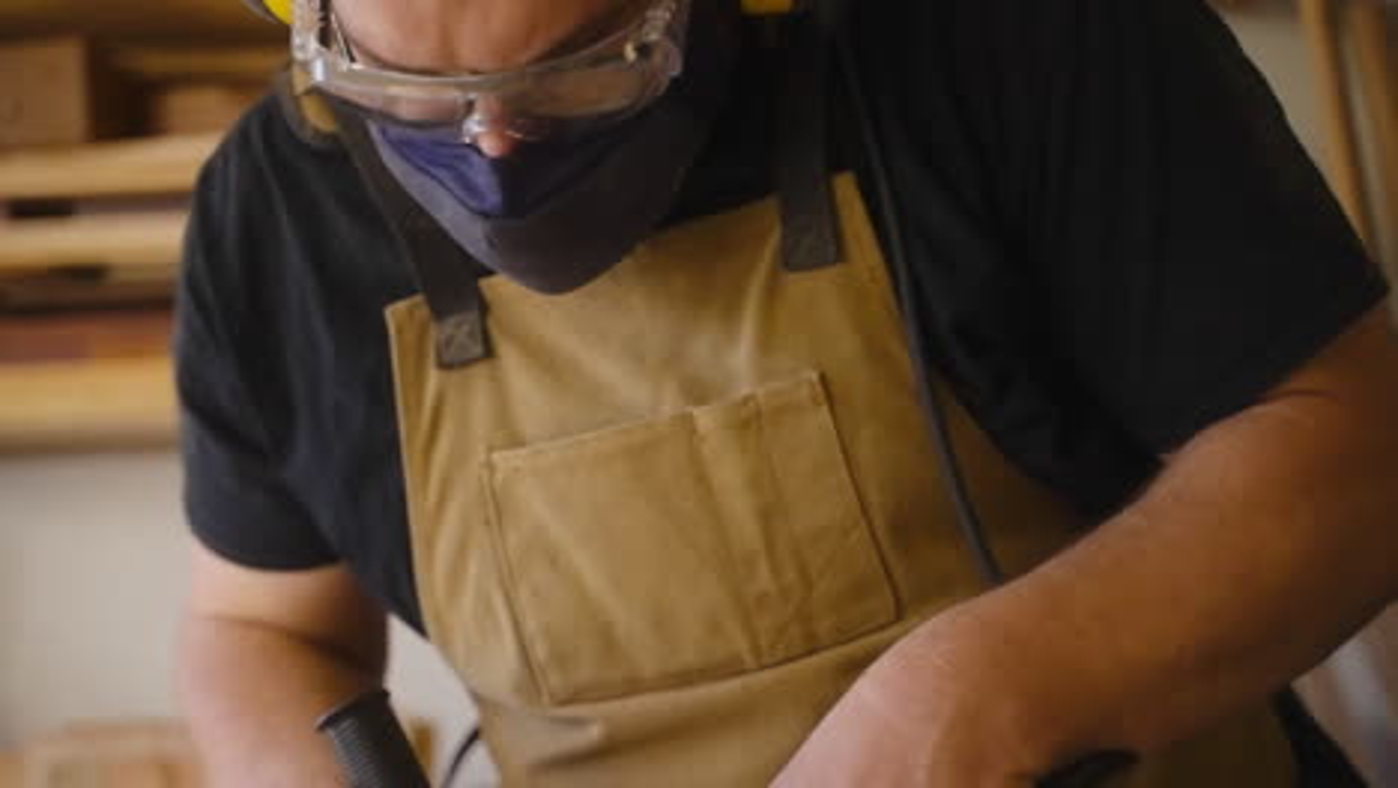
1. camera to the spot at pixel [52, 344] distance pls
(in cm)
171.2cm, roughly.
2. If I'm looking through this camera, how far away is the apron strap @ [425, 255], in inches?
The depth is 49.6in.
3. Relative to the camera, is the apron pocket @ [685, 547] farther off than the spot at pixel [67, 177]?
nope
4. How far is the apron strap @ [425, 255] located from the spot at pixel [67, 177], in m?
Somewhere around 0.492m.
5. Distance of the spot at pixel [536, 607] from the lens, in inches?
Looks like 48.9in.
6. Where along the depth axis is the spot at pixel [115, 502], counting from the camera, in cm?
Close to 188.5cm.
